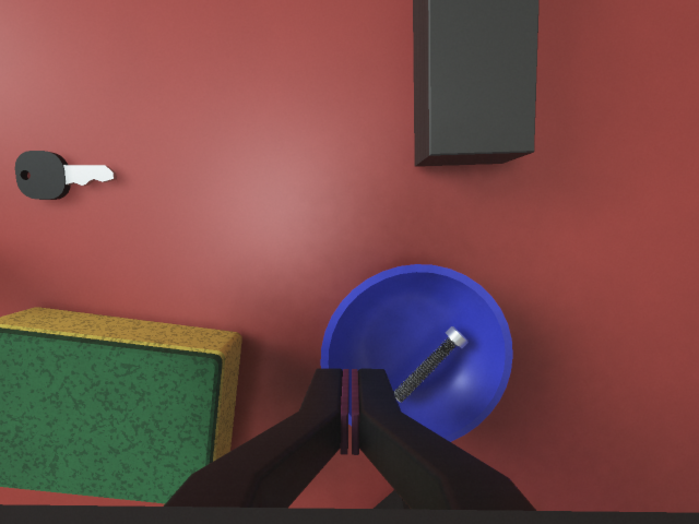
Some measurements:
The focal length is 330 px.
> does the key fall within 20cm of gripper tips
Yes.
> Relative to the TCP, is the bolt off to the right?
Yes.
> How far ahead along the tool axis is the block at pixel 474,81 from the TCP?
Roughly 1.3cm.
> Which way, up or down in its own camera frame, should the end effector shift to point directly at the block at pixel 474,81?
Up.
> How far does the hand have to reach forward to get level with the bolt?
Roughly 2.3cm.
